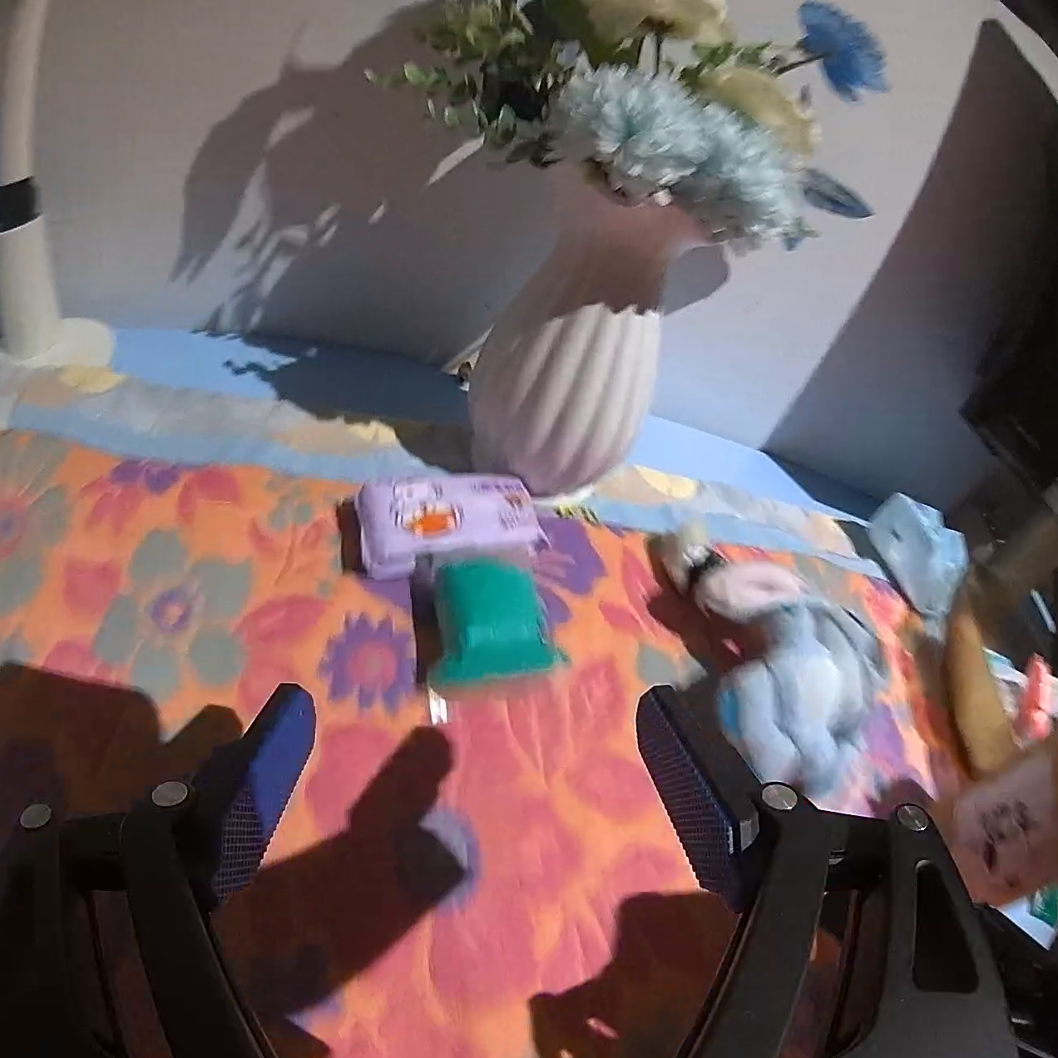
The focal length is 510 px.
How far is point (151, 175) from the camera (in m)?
0.22
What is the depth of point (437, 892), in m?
0.14
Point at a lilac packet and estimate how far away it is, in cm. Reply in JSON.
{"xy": [427, 516], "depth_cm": 21.5}
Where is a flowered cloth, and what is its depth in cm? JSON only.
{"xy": [474, 895], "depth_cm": 14.2}
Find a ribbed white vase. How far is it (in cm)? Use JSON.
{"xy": [566, 366], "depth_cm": 20.6}
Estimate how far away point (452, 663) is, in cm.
18.0
